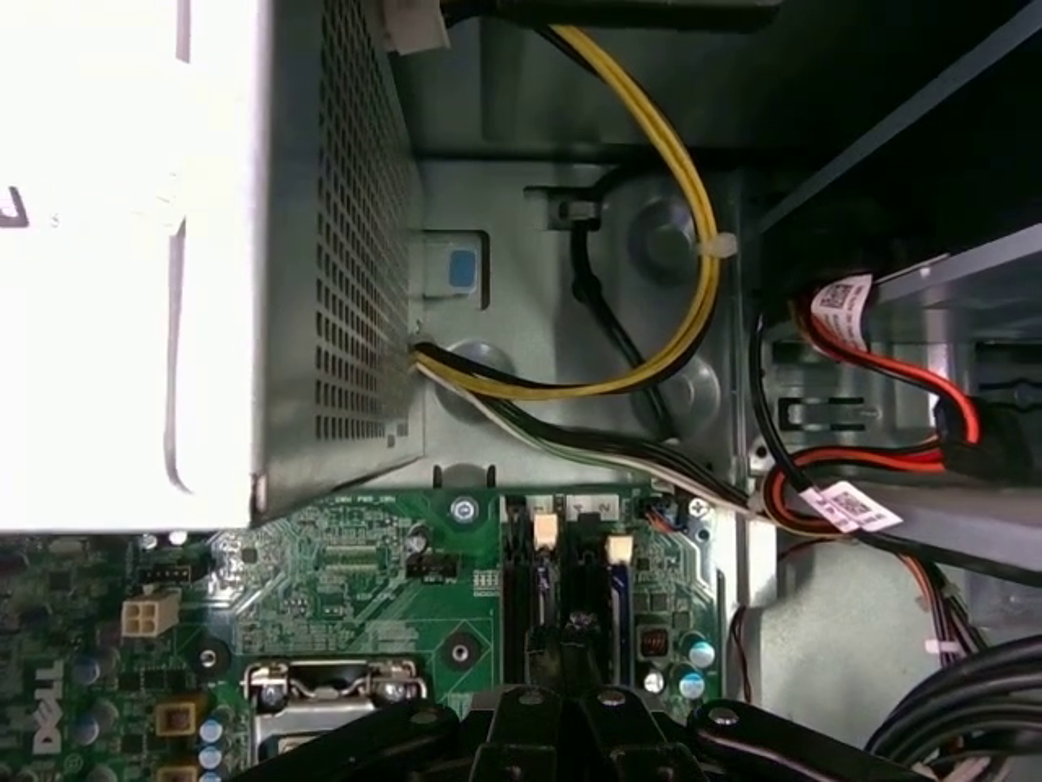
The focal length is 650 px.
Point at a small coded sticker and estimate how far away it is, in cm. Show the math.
Location: (837, 305)
Edges: (811, 307), (861, 311)
Span in pixels = sqrt((861 - 811)**2 + (311 - 307)**2) = 50 px
True span ~ 1.2 cm
Distance = focal length * true span / span in pixels = 650 * 1.2 / 50 = 15.6 cm
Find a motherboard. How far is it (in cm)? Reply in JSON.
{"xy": [175, 658], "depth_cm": 19.1}
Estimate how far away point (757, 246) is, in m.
0.212
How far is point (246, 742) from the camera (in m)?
0.189
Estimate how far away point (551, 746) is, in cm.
8.7
